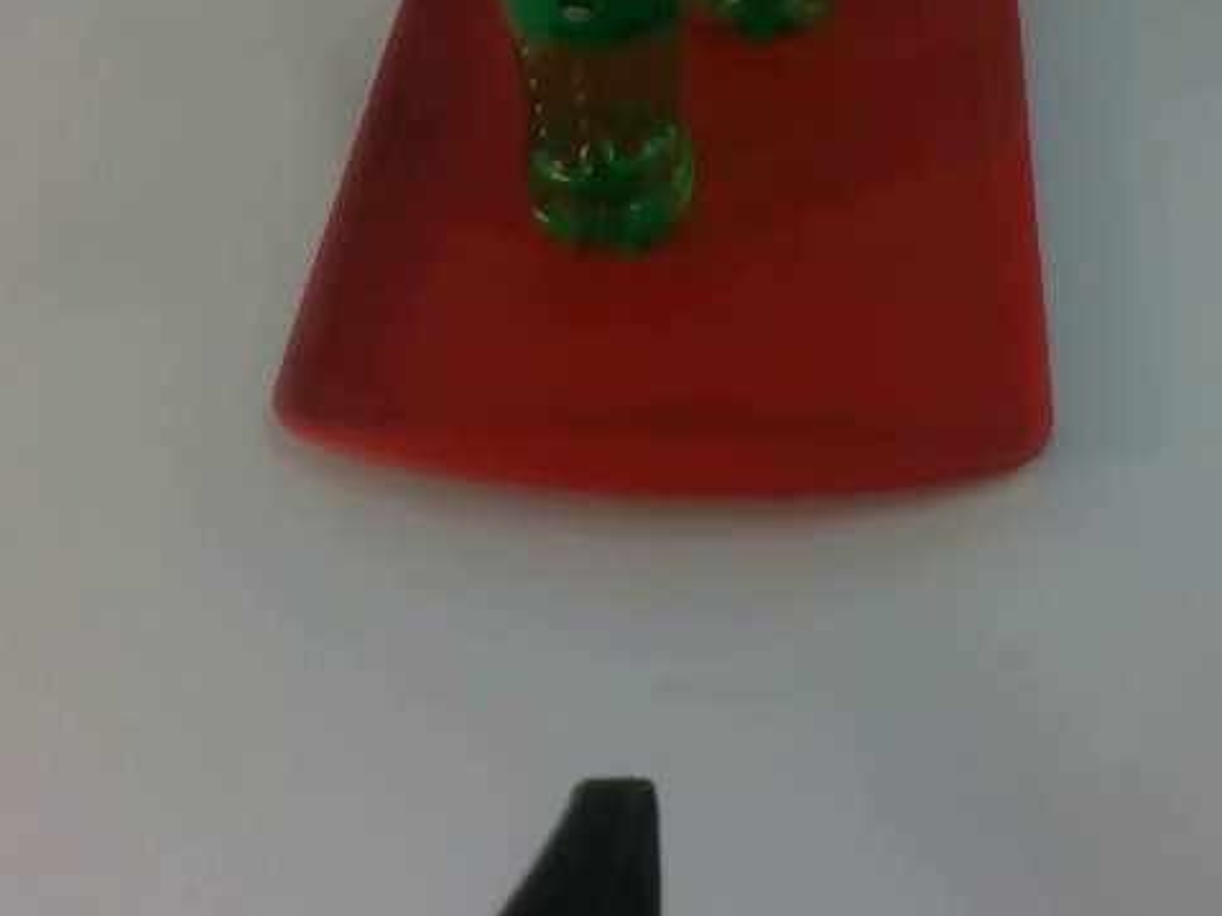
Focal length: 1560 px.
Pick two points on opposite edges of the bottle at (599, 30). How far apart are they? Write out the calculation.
Physical size ≈ 5.4 cm
Endpoints: (514, 34), (680, 28)
Size in pixels = √((680 - 514)² + (34 - 28)²) = 166 px
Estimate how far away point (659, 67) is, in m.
0.525
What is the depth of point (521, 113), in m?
0.622
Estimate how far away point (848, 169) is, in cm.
60.1
